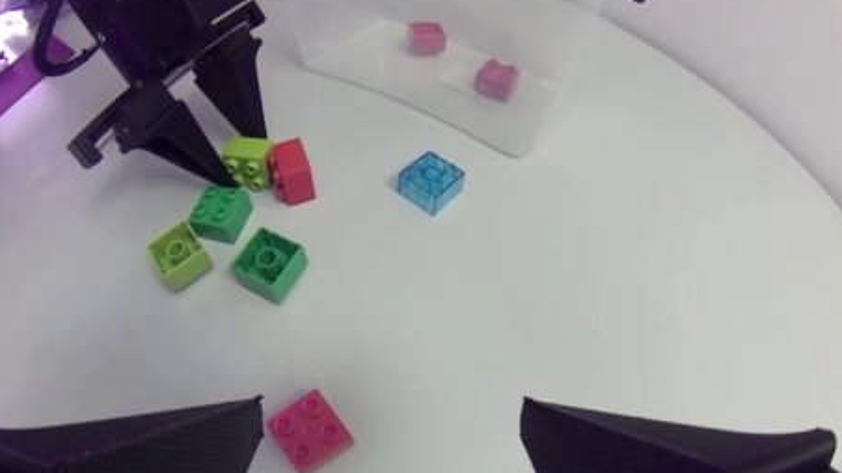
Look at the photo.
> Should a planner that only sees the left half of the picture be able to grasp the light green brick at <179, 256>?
Yes
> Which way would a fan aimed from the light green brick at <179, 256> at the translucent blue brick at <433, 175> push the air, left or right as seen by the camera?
Right
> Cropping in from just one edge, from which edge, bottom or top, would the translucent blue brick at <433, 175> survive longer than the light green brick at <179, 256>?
Bottom
